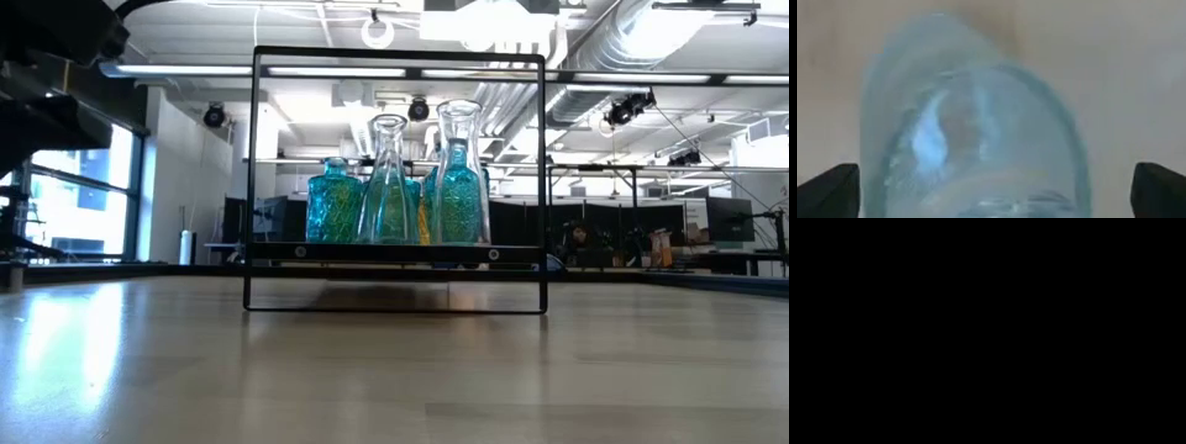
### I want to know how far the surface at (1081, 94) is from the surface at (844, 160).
about 0.082 m

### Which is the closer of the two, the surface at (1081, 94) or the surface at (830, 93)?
the surface at (830, 93)

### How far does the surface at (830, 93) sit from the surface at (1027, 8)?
about 0.067 m

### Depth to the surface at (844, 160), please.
about 0.153 m

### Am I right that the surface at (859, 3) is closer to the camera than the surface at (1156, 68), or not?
yep

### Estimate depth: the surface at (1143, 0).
about 0.163 m

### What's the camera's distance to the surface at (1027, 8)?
about 0.153 m

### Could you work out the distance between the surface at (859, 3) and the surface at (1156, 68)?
about 0.103 m

